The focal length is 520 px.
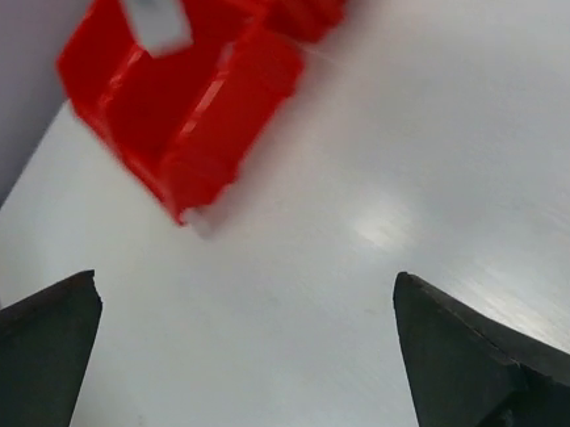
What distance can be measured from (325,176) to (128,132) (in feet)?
0.651

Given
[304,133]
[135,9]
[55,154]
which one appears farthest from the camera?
[55,154]

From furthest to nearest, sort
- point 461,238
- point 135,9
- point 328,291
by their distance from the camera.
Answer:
1. point 328,291
2. point 461,238
3. point 135,9

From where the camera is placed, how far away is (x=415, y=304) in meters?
0.129

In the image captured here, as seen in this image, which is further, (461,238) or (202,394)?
(202,394)

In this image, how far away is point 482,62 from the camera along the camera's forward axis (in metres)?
0.354

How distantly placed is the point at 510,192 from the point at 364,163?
0.103 meters

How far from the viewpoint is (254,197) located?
428mm

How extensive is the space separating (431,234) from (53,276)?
413 millimetres

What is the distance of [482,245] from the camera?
1.043 feet

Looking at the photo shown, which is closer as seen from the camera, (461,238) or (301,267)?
(461,238)

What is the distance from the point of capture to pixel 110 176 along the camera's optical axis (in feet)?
1.790

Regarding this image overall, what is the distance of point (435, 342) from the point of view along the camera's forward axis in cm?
11.4

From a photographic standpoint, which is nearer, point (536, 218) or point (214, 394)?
point (536, 218)

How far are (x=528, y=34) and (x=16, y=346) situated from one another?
35.3 centimetres

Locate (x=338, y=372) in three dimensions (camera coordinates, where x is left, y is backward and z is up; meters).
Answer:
(-0.035, -0.344, -0.106)

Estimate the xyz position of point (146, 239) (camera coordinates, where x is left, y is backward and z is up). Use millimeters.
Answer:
(132, -486, -25)

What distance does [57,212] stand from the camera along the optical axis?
22.98 inches

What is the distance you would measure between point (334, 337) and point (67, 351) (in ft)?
0.822

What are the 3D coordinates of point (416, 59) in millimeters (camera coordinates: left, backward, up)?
(-97, -383, 113)

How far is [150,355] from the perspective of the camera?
0.439 metres

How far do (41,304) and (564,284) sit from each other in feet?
0.898

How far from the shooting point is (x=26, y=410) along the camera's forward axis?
0.335 feet
